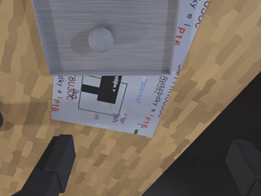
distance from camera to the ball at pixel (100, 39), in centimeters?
30.7 cm, roughly.
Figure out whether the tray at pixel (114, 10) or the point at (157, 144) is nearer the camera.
The tray at pixel (114, 10), it seems.
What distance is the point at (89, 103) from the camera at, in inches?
16.6 in or so.
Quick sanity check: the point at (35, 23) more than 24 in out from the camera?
no
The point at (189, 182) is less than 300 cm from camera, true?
yes
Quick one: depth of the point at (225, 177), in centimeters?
Its depth is about 194.3 cm.
